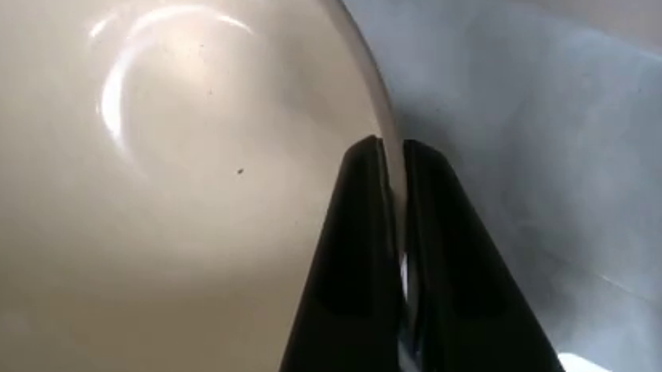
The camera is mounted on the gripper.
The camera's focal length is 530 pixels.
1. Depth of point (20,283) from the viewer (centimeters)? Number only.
16.7
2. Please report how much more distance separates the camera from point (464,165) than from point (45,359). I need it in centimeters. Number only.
50.5
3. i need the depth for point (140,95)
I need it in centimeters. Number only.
17.5
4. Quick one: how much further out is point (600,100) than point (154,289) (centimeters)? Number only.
42.8
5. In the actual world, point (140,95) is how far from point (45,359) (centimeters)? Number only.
8.5
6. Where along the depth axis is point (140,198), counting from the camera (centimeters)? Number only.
18.0
